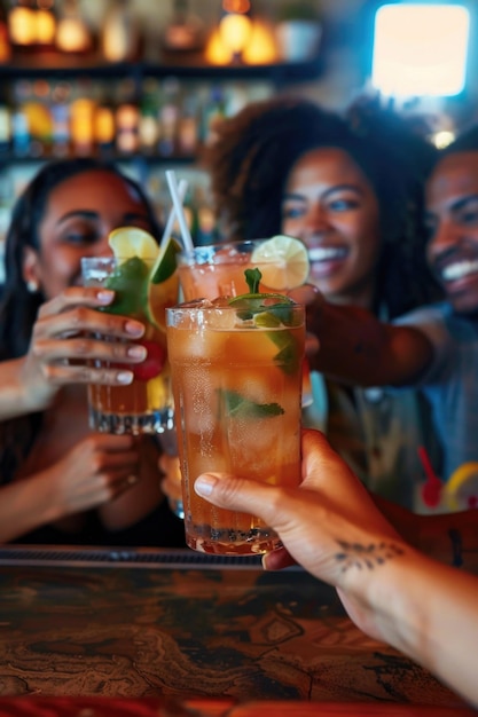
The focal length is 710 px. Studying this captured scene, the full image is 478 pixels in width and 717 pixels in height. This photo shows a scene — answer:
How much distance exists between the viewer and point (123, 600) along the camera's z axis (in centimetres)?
110

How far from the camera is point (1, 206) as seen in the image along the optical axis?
4.35 meters

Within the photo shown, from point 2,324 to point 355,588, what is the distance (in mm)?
1685

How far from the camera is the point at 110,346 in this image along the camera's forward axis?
1.25 meters

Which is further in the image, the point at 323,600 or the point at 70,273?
the point at 70,273

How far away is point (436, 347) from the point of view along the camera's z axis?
213 centimetres

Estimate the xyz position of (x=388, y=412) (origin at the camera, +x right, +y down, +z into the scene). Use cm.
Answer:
(47, 17, 225)

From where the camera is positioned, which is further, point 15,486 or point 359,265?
point 359,265

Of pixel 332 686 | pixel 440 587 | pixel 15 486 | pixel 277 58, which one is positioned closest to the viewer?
pixel 440 587

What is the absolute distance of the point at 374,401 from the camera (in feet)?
7.38

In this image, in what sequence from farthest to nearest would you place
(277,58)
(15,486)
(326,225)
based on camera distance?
1. (277,58)
2. (326,225)
3. (15,486)

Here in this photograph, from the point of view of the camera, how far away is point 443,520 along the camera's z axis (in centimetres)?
126

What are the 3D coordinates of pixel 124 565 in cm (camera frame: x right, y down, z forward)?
(-20, 36, 123)

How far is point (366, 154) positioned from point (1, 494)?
1.60 metres

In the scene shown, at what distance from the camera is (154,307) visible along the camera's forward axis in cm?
124

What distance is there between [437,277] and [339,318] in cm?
87

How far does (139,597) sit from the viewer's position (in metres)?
1.11

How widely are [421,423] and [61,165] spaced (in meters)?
1.35

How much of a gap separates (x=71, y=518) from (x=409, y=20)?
3.45m

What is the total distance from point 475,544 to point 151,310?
26.8 inches

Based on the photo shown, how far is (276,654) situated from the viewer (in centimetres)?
93

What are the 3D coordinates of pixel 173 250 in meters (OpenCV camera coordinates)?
(-0.11, -0.18, 1.19)

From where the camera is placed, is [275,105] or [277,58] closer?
[275,105]
